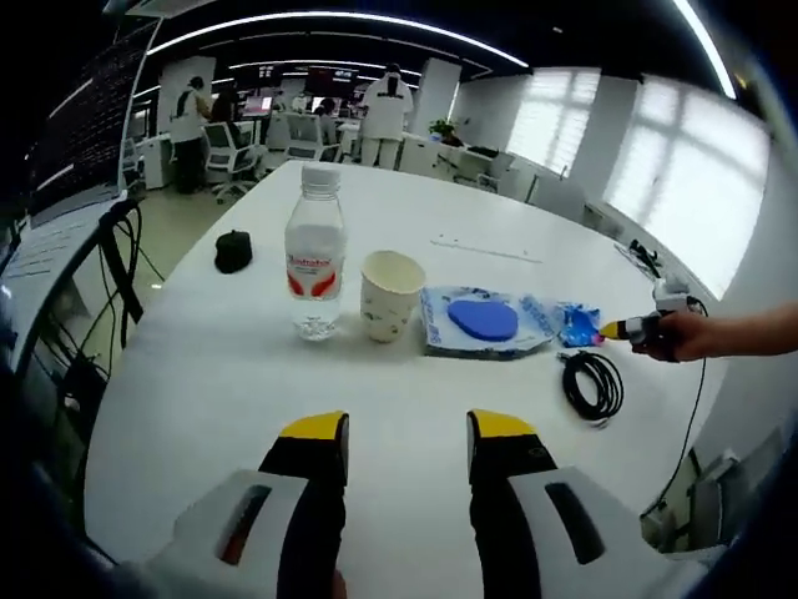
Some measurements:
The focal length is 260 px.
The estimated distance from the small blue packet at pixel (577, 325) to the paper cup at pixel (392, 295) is 36.0 cm.
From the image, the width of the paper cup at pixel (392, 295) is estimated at 5.8 cm.
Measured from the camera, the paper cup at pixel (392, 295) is 24.0 cm away.
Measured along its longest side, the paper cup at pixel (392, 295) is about 10.0 cm.
